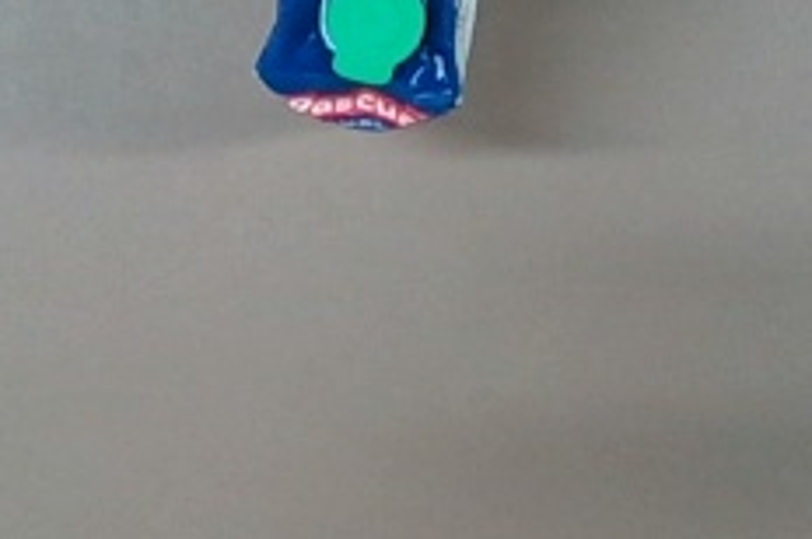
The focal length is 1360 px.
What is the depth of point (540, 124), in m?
0.61
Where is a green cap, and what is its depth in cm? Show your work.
Position in the image: (376, 1)
Endpoints: (323, 24), (425, 24)
Size in pixels = 425 − 323 = 102 px
Actual size ≈ 3.1 cm
Distance from the camera = focal length × actual size ÷ size in pixels = 1360 × 3.1 ÷ 102 = 41.3 cm
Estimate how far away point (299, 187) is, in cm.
61.2
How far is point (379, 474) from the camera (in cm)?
63.1
